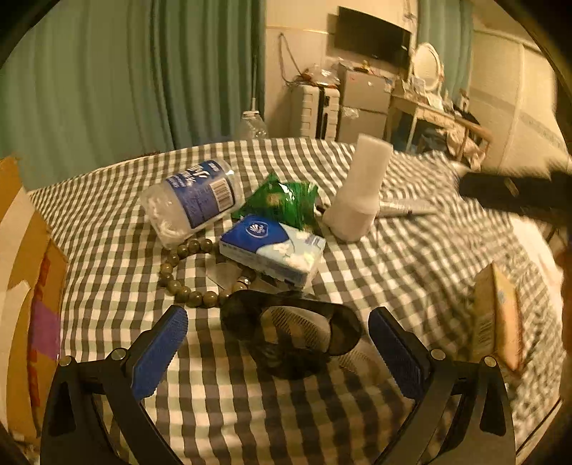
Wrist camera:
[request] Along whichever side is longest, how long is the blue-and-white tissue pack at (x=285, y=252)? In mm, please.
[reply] Somewhere around 75 millimetres.
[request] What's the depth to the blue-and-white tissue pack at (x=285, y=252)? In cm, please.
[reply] Roughly 16.2 centimetres from the viewpoint.
